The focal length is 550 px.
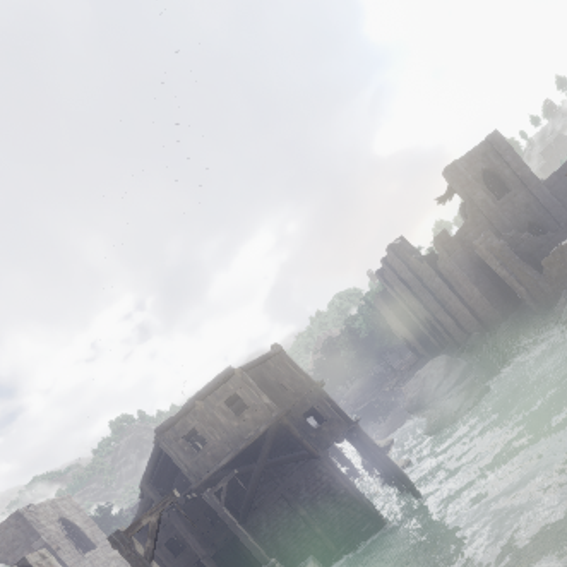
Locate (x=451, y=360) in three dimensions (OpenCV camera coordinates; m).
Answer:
(14.01, 6.41, 43.51)

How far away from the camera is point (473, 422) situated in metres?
30.6

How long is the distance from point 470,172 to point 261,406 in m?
31.4

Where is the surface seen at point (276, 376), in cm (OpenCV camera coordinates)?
(-21, 474, 2752)

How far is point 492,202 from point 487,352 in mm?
12544

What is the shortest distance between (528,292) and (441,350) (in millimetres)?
25019

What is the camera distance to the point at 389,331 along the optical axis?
7634 centimetres

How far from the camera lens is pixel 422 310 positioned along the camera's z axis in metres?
59.0

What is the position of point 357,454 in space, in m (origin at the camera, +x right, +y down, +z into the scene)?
(7.84, 18.23, 55.63)

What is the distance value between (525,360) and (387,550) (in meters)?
18.5

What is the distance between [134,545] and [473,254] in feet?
129

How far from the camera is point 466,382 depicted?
4163 centimetres

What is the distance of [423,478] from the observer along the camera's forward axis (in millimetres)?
27371

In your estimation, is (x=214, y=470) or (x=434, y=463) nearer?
(x=214, y=470)

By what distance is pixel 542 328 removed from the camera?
116ft

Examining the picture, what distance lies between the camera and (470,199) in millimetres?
45903

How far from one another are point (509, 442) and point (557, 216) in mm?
29839

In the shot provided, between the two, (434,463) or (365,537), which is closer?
(365,537)

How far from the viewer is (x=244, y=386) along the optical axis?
2520 centimetres

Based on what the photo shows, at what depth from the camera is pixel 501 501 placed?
1639 cm
